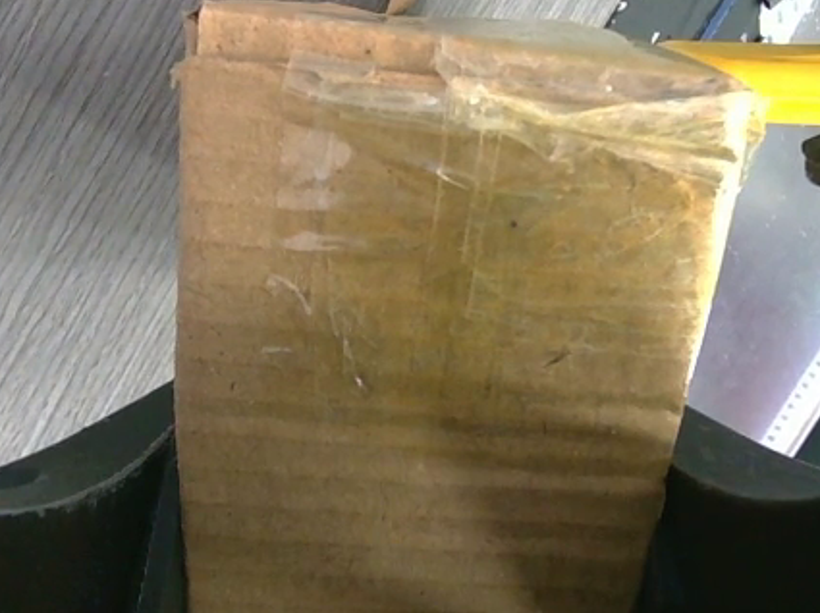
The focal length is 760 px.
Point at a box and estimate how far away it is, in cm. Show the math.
Location: (454, 224)
Endpoints: (178, 347), (695, 355)
Span in pixels = √((695 - 178)² + (355 - 347)²) = 517 px
Actual span ≈ 5.2 cm
Depth = focal length × actual span / span in pixels = 760 × 5.2 / 517 = 7.6 cm
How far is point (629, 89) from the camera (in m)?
0.068
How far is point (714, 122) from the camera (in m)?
0.069
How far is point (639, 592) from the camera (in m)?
0.083
